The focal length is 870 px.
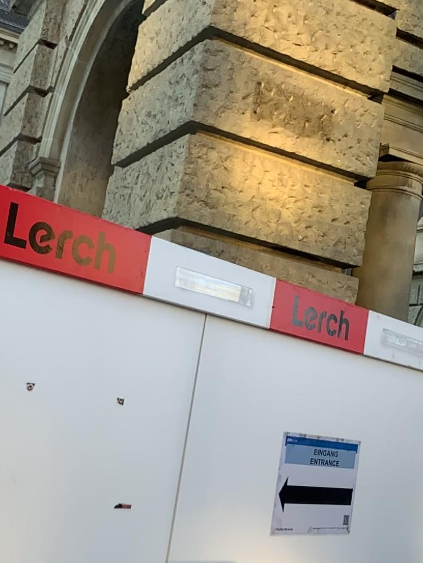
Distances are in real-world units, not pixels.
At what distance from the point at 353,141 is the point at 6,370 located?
341cm

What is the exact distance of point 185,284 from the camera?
2204 mm

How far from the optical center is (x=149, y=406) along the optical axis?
2.15 metres

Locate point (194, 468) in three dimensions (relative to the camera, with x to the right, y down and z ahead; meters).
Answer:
(-0.05, 0.49, 2.27)

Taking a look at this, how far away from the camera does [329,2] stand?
4.84 meters

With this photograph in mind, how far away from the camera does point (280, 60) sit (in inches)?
184

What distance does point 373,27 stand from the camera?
4976 millimetres

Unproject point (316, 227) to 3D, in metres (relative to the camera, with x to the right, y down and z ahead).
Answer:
(0.57, -0.30, 4.73)

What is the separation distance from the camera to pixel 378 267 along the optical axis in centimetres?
494

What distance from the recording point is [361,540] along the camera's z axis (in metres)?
2.85

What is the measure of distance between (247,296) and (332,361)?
0.50 m

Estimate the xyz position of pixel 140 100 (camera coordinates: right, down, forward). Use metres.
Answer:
(-0.39, -0.99, 4.80)

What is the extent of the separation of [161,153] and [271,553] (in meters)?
2.52

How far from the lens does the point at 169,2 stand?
4.98 metres

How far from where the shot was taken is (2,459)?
1.83 metres
